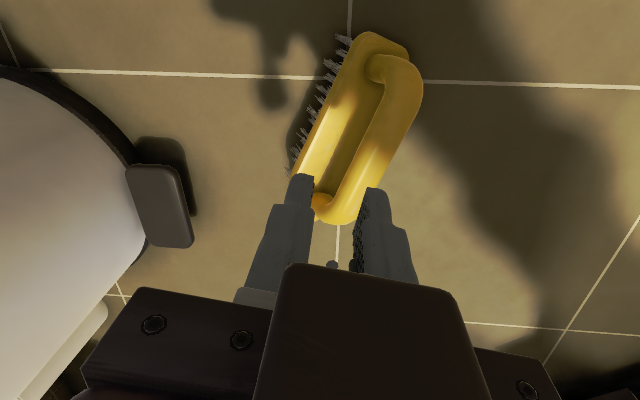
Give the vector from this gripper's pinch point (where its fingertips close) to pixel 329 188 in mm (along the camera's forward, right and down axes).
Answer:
(119, 1, -12)

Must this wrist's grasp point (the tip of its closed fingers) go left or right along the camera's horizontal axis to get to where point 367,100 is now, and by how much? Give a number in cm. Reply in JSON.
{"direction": "right", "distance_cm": 2.8}

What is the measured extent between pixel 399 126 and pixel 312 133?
7.0 centimetres

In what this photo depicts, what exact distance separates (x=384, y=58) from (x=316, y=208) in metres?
0.120

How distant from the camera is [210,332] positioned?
65mm

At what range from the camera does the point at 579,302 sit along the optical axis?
383 mm

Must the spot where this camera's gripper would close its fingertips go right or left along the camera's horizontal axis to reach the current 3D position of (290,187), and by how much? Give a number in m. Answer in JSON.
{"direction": "left", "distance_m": 0.020}

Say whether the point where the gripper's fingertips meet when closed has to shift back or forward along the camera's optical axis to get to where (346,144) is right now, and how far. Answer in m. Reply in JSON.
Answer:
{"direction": "forward", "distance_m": 0.098}

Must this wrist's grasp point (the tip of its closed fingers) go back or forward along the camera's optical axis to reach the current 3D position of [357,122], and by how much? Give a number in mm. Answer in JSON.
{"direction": "forward", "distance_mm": 89}

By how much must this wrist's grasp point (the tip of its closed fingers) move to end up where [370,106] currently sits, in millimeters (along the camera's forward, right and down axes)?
(85, 31, -74)

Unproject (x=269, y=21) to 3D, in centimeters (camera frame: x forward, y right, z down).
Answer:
(25.4, -4.0, -14.3)

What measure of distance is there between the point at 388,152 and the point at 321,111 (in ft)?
0.203

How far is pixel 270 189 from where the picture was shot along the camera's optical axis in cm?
33.6

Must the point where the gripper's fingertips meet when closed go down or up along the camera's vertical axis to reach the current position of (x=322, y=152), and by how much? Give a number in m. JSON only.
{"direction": "up", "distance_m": 0.040}

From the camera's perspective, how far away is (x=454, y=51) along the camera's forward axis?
25.5cm

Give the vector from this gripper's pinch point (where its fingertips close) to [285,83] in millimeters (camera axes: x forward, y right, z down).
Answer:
(120, -38, -104)

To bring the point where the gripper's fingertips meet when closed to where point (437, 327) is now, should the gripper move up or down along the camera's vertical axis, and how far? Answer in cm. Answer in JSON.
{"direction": "down", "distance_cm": 1.8}

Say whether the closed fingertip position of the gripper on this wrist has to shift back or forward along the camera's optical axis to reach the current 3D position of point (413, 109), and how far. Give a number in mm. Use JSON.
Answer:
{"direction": "forward", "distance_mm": 42}

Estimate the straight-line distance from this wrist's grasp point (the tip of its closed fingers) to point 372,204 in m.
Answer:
0.025

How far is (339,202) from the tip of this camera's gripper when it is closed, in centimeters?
7.3
